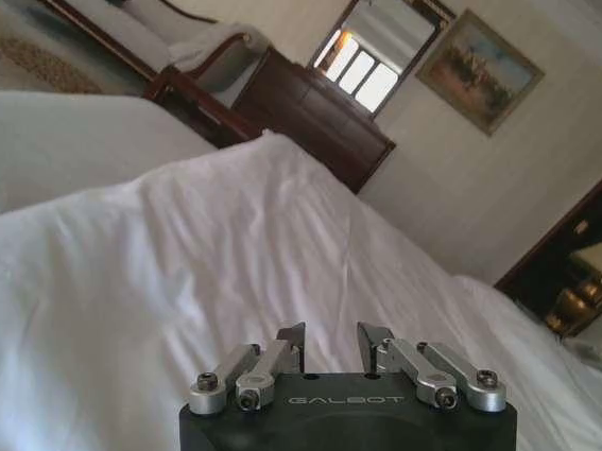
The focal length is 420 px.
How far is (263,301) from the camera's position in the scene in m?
0.568

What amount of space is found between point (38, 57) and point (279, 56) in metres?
1.513

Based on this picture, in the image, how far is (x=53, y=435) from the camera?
0.246 m

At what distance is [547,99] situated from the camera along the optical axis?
3348 mm

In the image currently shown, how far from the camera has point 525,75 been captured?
3.320m

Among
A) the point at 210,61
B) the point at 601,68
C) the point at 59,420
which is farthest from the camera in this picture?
the point at 601,68

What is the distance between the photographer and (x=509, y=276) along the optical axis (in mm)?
3624

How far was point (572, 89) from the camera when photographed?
3.307 metres

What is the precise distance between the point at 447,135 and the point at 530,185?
33.05 inches

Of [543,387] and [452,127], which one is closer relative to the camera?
[543,387]

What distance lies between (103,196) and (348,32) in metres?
3.270

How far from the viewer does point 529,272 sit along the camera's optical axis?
3549mm

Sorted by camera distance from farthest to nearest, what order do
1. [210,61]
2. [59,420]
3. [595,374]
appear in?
[210,61] > [595,374] > [59,420]

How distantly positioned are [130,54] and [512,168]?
3099mm

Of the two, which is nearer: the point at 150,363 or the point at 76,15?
the point at 150,363

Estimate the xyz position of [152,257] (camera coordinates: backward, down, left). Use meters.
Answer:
(-0.464, 0.036, 0.164)

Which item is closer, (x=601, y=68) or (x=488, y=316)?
(x=488, y=316)

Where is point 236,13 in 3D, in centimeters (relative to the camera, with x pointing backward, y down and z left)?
(-345.8, -172.4, 52.4)

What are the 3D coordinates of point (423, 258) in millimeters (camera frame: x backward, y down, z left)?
(-1564, 125, -462)

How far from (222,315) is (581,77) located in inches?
151.84

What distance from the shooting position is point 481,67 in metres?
3.343

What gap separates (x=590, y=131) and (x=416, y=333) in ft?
11.354

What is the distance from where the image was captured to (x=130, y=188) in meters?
0.592
